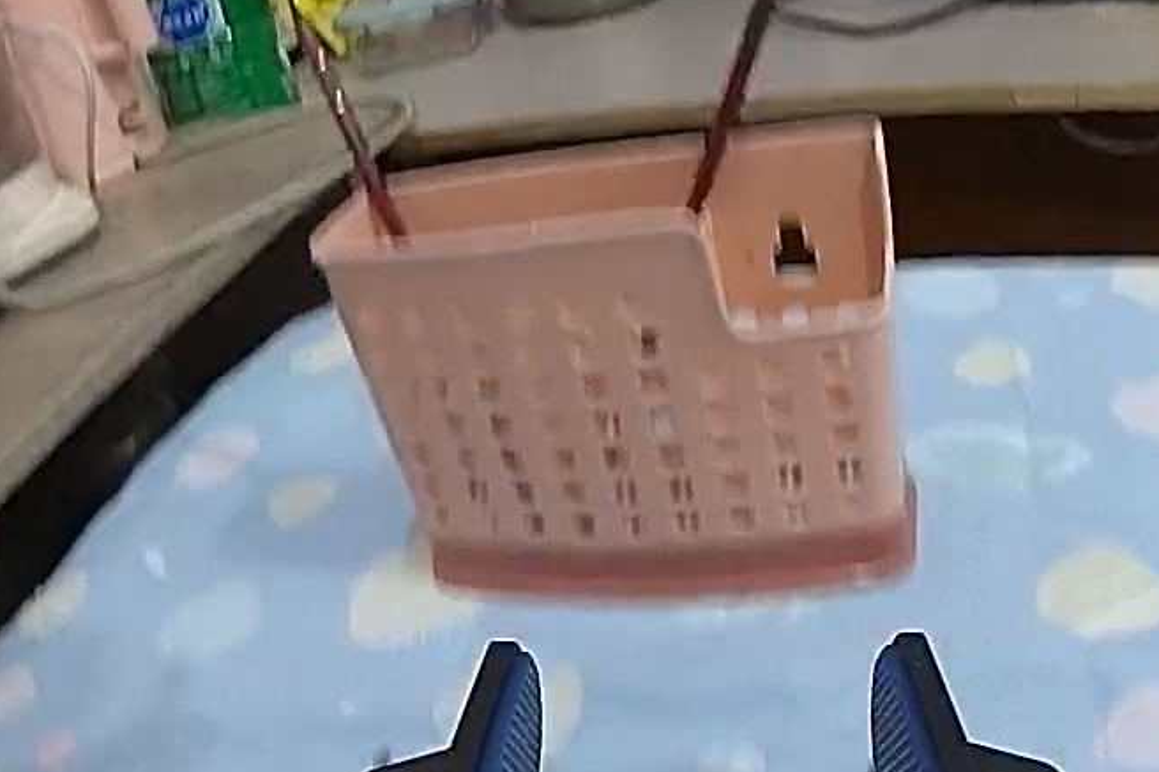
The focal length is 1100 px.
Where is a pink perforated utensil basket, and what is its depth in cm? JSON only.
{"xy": [624, 393], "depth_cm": 34.6}
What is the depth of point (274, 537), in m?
0.46
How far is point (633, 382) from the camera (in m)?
0.34
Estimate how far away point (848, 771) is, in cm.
31.3
